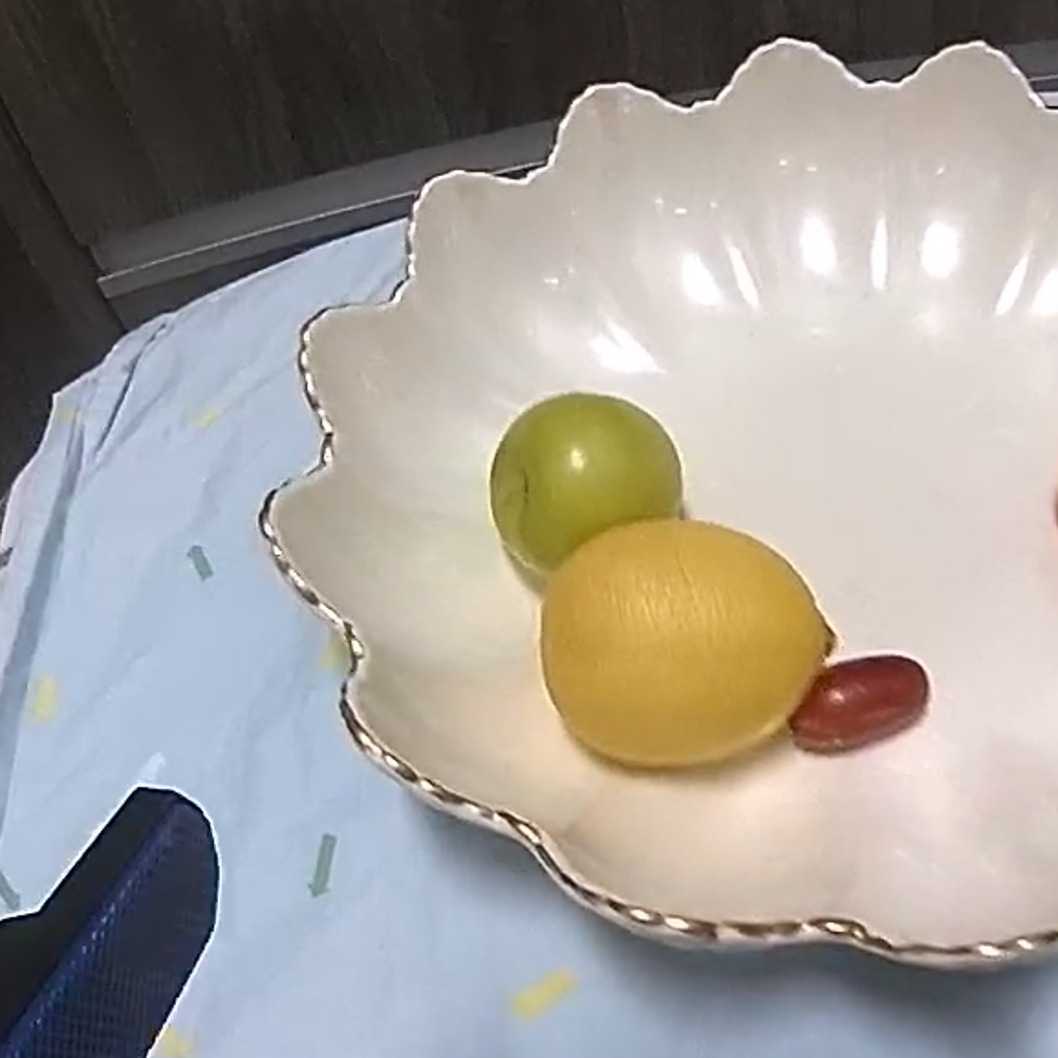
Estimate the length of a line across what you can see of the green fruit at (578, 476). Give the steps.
Actual span ~ 4.9 cm
Opposite edges: (492, 524), (664, 429)
Span in the image = sqrt((664 - 492)**2 + (524 - 429)**2) = 196 px
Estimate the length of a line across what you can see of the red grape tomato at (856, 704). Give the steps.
Actual span ~ 3.2 cm
Opposite edges: (792, 715), (928, 692)
Span in the image = sqrt((928 - 792)**2 + (715 - 692)**2) = 138 px
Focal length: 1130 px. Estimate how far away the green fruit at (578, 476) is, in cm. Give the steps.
Distance from the camera = focal length * actual span / span in the image = 1130 * 4.9 / 196 = 28.2 cm
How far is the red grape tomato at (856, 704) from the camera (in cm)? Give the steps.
Distance from the camera = focal length * actual span / span in the image = 1130 * 3.2 / 138 = 26.2 cm
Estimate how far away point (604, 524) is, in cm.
27.2
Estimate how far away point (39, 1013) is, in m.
0.07
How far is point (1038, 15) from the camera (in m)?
0.54
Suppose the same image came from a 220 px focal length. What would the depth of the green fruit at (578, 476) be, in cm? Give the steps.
Distance from the camera = focal length * actual span / span in the image = 220 * 4.9 / 196 = 5.5 cm
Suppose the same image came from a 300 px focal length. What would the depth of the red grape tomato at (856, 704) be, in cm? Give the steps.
Distance from the camera = focal length * actual span / span in the image = 300 * 3.2 / 138 = 7.0 cm
